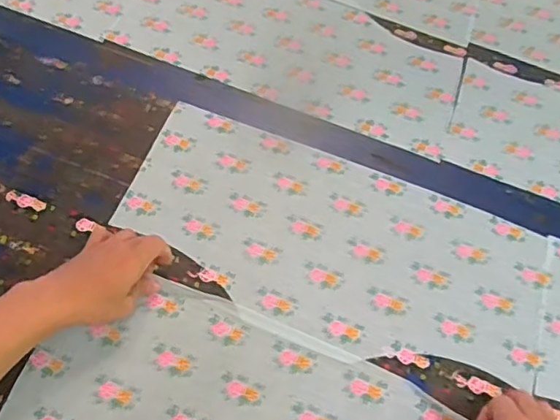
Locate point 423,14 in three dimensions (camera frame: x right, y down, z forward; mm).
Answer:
(221, -302, 866)

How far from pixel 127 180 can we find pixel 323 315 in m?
0.280

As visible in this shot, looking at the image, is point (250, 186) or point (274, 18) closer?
point (250, 186)

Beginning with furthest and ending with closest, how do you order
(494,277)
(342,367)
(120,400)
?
(494,277) > (342,367) > (120,400)

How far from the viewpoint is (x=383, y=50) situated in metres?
0.812

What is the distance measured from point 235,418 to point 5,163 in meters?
0.400

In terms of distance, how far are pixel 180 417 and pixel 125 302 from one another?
0.124 metres

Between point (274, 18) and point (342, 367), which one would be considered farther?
point (274, 18)

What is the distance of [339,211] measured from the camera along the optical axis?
65.5 cm

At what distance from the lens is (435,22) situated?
86.1 cm

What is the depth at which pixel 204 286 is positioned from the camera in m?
0.579

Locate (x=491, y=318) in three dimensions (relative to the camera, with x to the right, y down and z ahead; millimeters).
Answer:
(232, 121, 612)

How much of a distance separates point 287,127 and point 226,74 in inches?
4.70

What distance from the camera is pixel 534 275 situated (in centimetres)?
65.0

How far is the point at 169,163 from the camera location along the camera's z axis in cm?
65.5

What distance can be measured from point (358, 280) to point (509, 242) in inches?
7.75

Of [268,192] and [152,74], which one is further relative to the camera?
[152,74]

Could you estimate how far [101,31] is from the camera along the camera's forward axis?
75.6 cm

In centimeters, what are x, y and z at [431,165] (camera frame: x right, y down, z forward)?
(19.5, -5.7, 72.3)

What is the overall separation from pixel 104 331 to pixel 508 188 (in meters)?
0.525

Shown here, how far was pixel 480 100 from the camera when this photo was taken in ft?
2.583

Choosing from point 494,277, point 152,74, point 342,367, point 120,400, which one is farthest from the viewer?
point 152,74

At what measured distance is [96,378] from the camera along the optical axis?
51.2 centimetres
